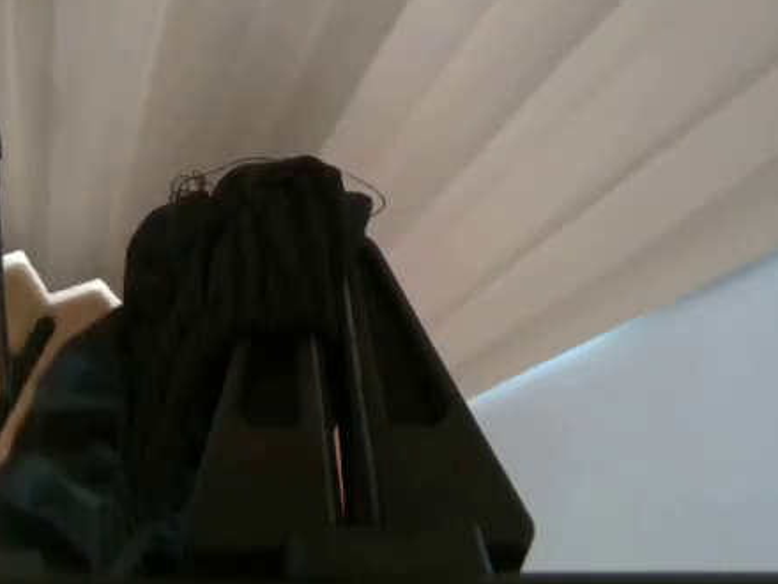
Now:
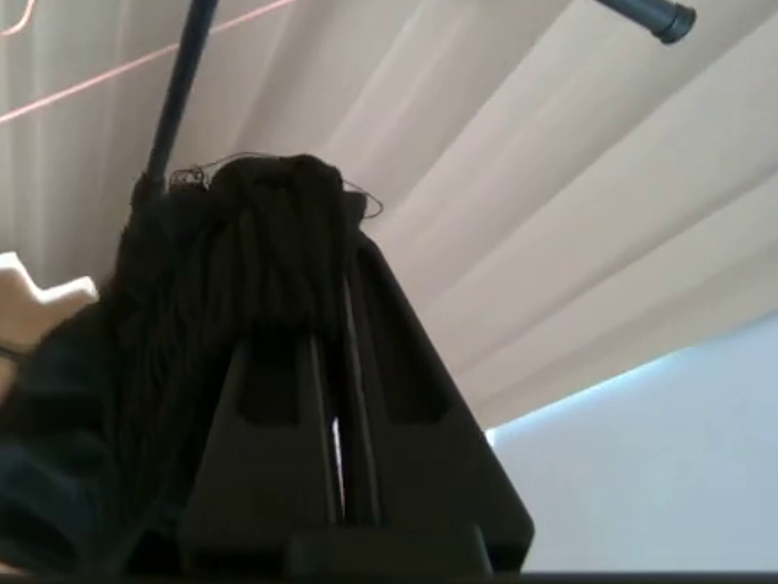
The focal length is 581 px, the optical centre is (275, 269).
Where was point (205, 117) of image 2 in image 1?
[104, 74]
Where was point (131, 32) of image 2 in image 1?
out of view
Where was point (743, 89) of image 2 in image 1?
[645, 29]
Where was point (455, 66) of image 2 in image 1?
[342, 8]
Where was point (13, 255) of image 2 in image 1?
out of view
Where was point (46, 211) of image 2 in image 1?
out of view
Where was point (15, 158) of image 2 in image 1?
out of view
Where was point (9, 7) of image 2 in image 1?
out of view
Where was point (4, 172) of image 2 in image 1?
out of view
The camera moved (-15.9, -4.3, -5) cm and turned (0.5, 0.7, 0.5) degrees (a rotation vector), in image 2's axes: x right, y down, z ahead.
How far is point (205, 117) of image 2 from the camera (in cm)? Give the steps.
In image 1: (104, 74)
Lens distortion: small
Corrected for the turn = (104, 74) rotated by (-0.5, -0.7, -0.5) degrees = (95, 80)
Shift in x = 95 - 205 = -110 px
Pixels from centre = 95 - 275 = -180 px
Depth = (focal length * move right - pixels from centre * move ahead) / shift = (581 * (-15.9) - (-180) * (-5)) / (-110) = (-9237.9 - 900) / (-110) = -10137.9 / (-110) = 92.2 cm
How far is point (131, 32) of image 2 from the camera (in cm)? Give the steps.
In image 1: out of view, so can't triangulate
Depth by eye ~ 82.2 cm
